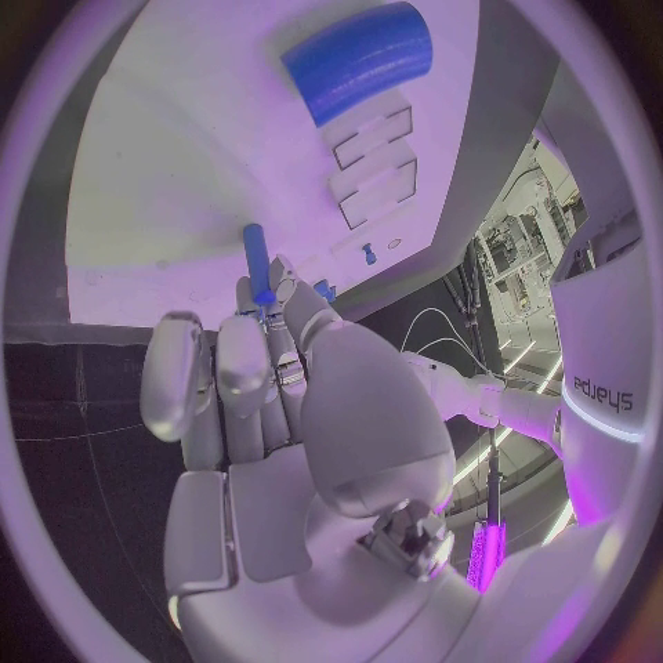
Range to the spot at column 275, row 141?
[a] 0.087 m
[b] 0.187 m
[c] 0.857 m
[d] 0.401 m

a

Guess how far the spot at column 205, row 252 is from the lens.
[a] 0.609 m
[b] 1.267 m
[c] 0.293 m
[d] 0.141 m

d

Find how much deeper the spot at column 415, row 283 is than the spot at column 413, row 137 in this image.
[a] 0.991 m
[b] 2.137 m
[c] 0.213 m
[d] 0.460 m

d

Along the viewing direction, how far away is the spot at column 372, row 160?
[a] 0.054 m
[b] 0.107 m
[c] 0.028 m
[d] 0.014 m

b

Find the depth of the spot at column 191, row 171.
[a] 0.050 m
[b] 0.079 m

b

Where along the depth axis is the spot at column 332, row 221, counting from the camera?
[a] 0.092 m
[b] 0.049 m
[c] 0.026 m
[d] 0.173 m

d

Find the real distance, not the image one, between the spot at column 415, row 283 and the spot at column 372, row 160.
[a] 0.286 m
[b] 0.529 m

b

